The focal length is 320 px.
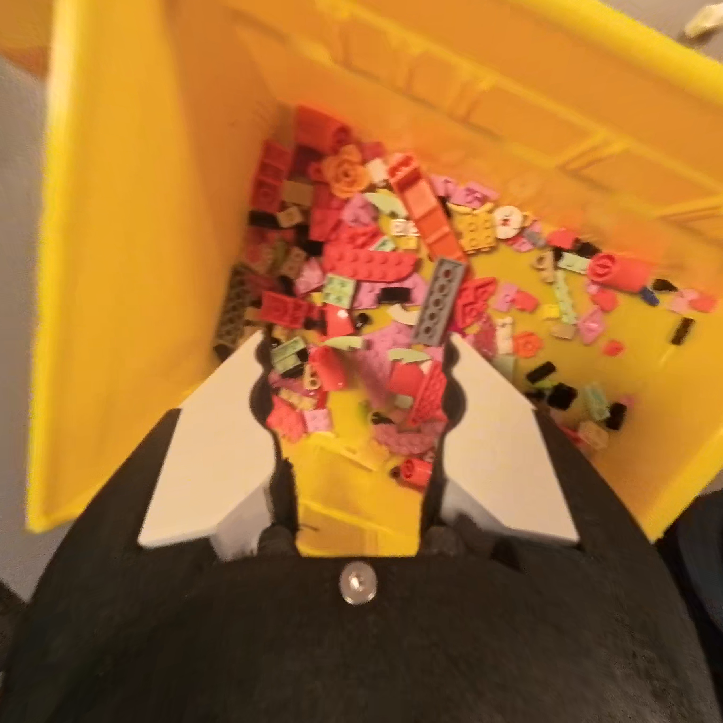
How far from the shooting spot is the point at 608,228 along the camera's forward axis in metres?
0.155

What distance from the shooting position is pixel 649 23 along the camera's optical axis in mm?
151

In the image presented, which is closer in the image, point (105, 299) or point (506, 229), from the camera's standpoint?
point (105, 299)

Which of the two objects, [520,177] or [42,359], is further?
[520,177]

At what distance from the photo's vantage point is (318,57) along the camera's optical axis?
0.394ft

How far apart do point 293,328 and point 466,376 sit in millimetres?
125

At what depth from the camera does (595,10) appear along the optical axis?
0.229 ft

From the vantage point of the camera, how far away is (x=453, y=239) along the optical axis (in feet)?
0.568

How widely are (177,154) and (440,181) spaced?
12.2 centimetres

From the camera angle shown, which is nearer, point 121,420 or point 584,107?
point 584,107

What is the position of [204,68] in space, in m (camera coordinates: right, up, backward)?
(-0.057, 0.106, -0.118)

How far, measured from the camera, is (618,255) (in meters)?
0.169

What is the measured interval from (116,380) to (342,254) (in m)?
0.124

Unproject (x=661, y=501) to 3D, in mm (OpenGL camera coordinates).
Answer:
(163, -76, -171)

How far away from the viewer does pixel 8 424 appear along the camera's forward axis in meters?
0.230

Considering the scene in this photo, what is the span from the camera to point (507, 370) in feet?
0.647

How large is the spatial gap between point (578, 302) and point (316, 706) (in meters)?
0.215
